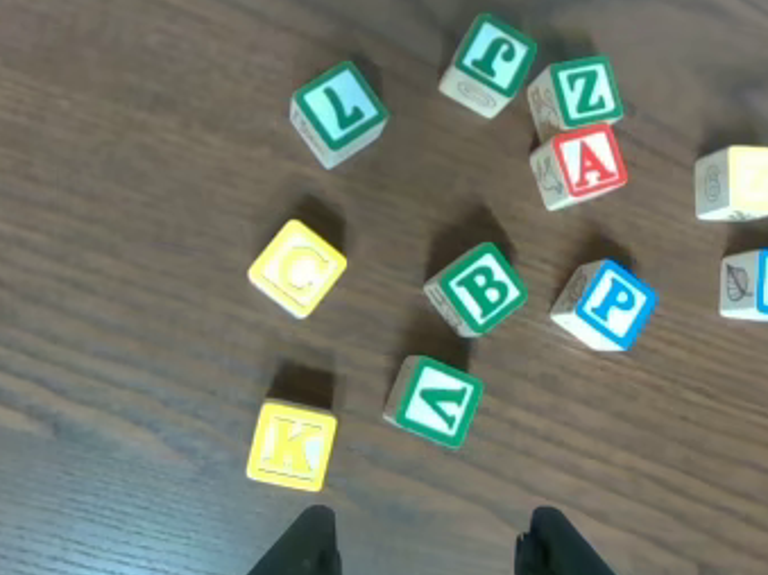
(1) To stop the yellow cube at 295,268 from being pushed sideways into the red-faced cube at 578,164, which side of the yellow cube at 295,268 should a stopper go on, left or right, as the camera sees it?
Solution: Right
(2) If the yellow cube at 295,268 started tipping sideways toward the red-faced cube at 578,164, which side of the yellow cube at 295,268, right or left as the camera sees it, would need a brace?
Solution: Right
